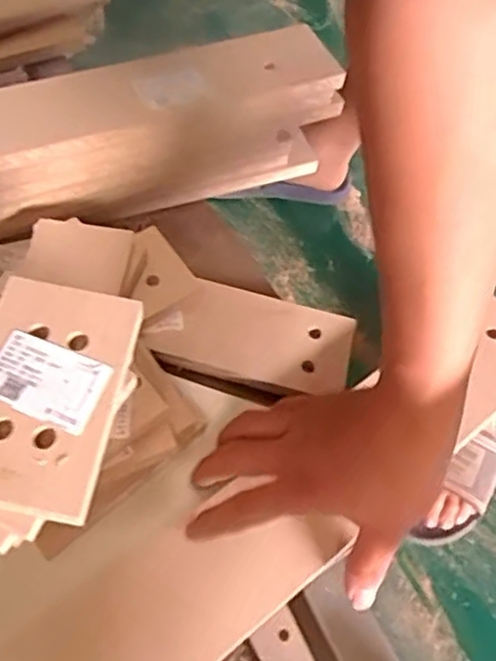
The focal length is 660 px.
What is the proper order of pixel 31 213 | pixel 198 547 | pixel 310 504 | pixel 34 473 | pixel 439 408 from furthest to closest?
1. pixel 31 213
2. pixel 198 547
3. pixel 310 504
4. pixel 439 408
5. pixel 34 473

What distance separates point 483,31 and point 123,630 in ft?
1.306

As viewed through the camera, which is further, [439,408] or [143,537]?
[143,537]

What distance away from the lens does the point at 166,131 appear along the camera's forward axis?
1.782 ft

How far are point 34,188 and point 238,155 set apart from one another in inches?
7.81

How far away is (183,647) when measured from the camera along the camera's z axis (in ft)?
1.453

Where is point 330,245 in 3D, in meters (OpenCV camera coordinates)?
(0.137, -0.145, 1.096)

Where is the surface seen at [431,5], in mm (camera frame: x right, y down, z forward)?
(76, -134, 257)

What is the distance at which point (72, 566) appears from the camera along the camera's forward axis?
47.0 cm

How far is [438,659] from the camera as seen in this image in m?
0.764

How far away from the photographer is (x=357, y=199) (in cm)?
103.7

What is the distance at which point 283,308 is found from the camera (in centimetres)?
58.3

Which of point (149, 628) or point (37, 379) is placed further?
point (149, 628)

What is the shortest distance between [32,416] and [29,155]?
0.244 m

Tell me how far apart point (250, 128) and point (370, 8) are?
330 mm

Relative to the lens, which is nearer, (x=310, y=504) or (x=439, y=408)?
(x=439, y=408)

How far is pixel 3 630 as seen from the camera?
1.515 feet

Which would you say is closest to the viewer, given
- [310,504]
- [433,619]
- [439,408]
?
[439,408]

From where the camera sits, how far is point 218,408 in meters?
0.524

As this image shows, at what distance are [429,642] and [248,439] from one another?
1.444ft

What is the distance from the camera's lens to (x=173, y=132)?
54.9 cm

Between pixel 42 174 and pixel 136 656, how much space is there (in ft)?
1.135

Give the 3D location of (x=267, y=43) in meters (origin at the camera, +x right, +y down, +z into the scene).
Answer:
(0.019, -0.268, 0.581)
